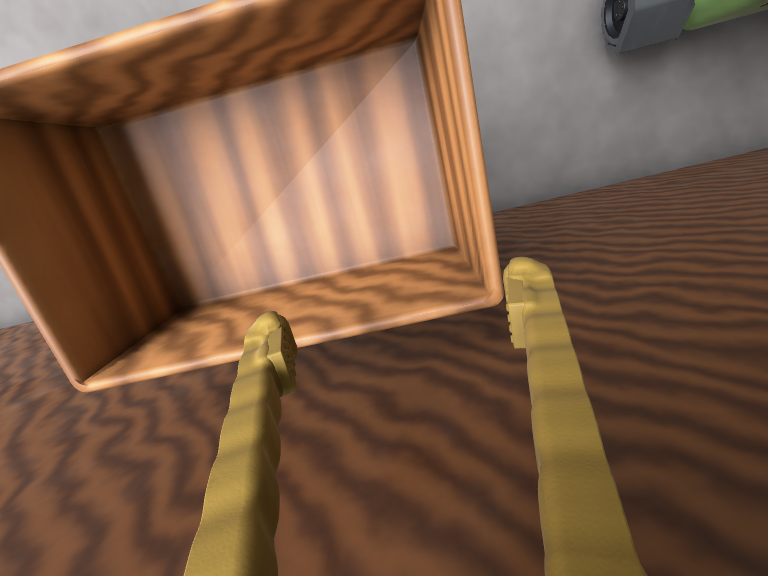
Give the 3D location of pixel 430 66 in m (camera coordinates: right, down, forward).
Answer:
(0.031, -0.148, 0.253)

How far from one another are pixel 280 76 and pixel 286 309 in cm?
17.8

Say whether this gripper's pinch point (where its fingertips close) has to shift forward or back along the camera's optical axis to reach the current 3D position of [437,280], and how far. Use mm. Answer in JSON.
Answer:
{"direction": "forward", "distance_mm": 90}

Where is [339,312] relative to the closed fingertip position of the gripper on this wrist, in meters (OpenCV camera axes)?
(-0.035, 0.006, 0.078)

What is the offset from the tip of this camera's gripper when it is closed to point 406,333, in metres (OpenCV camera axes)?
(0.016, 0.033, 0.187)

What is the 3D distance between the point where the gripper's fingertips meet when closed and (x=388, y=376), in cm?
13.8

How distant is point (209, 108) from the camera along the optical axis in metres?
0.299

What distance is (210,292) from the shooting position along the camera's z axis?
35.2 cm

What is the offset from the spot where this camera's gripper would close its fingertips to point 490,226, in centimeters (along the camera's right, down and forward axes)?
(5.2, -4.3, 3.1)

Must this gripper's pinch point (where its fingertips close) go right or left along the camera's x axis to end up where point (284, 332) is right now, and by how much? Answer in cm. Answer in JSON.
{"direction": "left", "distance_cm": 4.8}

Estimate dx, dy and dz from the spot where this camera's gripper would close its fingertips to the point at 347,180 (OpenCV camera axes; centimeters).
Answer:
(-3.6, -9.9, 14.3)

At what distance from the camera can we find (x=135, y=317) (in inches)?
11.86

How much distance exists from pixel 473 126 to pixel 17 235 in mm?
269

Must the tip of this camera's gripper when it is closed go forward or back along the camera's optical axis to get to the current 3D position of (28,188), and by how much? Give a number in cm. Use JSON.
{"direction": "forward", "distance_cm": 6.5}

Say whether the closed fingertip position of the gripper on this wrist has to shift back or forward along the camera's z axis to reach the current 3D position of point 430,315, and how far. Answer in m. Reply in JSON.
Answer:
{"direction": "forward", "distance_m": 0.050}

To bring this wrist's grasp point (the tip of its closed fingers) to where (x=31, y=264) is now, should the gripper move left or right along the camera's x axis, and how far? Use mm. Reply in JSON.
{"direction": "left", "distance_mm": 219}

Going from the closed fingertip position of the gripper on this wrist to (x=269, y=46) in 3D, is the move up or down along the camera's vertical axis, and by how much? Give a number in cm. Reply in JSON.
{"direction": "up", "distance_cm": 15.3}

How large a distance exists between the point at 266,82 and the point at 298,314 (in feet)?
0.595

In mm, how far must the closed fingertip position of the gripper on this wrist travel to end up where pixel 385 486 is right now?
99

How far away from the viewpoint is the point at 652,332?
269 millimetres
